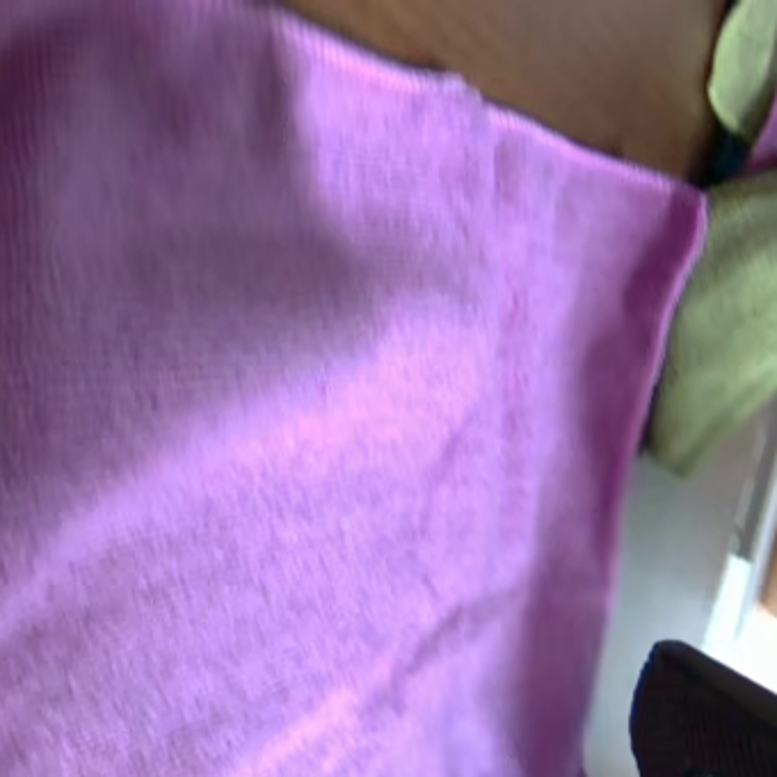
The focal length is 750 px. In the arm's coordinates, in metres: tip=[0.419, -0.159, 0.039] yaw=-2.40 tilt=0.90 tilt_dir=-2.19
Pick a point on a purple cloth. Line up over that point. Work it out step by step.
Purple cloth: pixel (284, 293)
Where the gripper would land: (57, 558)
Error right in the image ≈ 0.055 m
Error up in the image ≈ 0.039 m
Image right, in the arm's axes = (cos(yaw), sin(yaw)) = (cos(-2.40), sin(-2.40)) = (-0.737, -0.675)
Image up, in the arm's axes = (-sin(yaw), cos(yaw)) = (0.675, -0.737)
Move = error right × image right + error up × image up = 0.055 × (-0.737, -0.675) + 0.039 × (0.675, -0.737) = (-0.014, -0.066) m
Target = tip + move = (0.419, -0.159) + (-0.014, -0.066) = (0.405, -0.225) m
Distance to move = √((-0.014)² + (-0.066)²) = 0.067 m
Already lined up (within 0.02 m)? 0.067 ≥ 0.02, so no
